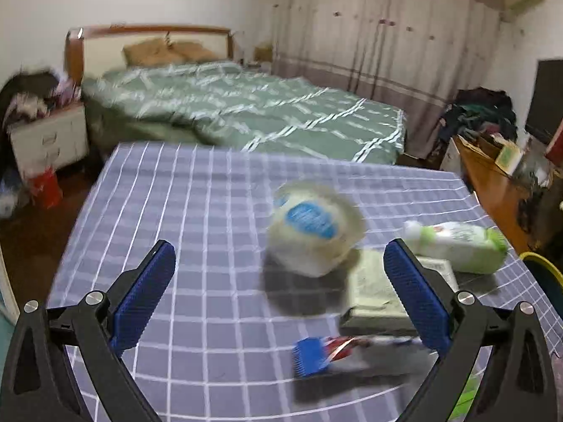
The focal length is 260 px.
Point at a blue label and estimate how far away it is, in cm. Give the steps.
Pixel: (305, 217)
Opposite edges: (290, 209), (336, 231)
Span in the image = sqrt((336 - 290)**2 + (231 - 209)**2) = 51 px
Real span ~ 4.2 cm
Depth = focal length * real span / span in the image = 260 * 4.2 / 51 = 21.4 cm
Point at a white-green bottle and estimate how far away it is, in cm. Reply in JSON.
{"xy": [475, 249], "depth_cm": 22.9}
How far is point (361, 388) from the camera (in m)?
0.14
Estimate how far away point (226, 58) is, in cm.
286.4
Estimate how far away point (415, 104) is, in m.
2.59
